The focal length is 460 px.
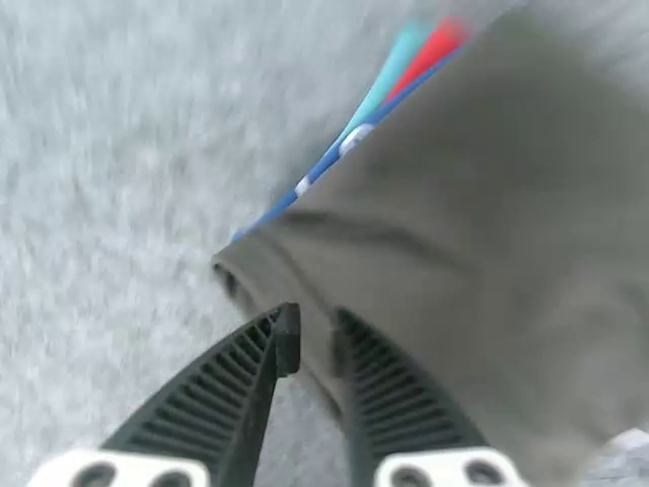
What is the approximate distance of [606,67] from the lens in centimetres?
25.2

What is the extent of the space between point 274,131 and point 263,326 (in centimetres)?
15.0

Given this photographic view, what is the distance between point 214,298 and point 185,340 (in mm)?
29

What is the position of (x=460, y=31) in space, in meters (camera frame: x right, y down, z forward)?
(0.068, -0.114, 0.247)

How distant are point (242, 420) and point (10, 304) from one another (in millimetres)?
227

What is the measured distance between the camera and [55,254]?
24.8cm

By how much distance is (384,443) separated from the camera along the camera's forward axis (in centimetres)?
8.2

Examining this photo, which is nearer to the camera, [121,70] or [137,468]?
[137,468]

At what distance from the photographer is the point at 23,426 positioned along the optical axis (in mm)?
260

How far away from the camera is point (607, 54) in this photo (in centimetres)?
25.4

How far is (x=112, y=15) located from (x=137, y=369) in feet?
0.624

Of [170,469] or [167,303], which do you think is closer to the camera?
[170,469]

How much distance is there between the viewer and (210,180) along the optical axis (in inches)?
9.73

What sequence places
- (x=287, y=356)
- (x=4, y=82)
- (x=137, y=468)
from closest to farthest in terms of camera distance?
(x=137, y=468) < (x=287, y=356) < (x=4, y=82)

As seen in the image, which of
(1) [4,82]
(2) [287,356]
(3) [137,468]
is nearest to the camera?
(3) [137,468]

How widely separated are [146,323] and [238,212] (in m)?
0.081

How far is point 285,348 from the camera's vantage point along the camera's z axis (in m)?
0.119

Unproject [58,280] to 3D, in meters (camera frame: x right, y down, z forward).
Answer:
(-0.150, 0.020, 0.249)

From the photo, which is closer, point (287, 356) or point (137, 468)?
point (137, 468)

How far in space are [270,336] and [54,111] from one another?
0.660 feet

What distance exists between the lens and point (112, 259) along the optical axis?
250mm

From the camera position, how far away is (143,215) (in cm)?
24.8

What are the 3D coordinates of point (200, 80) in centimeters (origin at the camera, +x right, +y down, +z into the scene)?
(-7.1, -8.6, 24.2)
